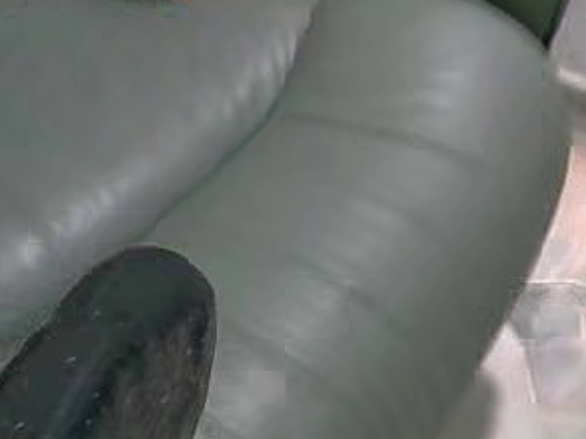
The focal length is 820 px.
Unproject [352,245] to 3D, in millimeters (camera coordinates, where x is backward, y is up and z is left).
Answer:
(-548, -18, -40)

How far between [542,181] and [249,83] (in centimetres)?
25.6

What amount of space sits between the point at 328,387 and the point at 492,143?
252 millimetres

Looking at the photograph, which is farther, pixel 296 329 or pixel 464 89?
pixel 464 89

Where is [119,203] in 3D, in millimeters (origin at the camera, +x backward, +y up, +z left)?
(-612, 11, 122)

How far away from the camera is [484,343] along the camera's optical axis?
24.00 inches

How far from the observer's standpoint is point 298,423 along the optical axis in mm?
470

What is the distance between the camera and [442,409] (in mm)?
569

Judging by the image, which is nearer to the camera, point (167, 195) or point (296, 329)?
point (296, 329)

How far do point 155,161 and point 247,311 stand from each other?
18.0cm

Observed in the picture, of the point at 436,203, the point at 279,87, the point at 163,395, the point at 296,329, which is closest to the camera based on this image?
the point at 163,395

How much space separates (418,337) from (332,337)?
7.0 cm

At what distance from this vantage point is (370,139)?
614 mm

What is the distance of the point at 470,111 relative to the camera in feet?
2.081

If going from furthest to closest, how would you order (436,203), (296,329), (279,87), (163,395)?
1. (279,87)
2. (436,203)
3. (296,329)
4. (163,395)

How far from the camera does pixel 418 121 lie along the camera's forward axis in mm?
623

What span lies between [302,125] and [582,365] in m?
0.578

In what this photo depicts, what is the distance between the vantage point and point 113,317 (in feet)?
0.272

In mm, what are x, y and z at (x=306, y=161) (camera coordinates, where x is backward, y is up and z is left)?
(-607, 42, -11)

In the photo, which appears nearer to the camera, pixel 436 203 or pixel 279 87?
pixel 436 203

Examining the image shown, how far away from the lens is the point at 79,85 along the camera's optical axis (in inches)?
27.35

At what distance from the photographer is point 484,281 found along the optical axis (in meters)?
0.596

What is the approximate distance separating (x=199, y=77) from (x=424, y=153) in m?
0.205
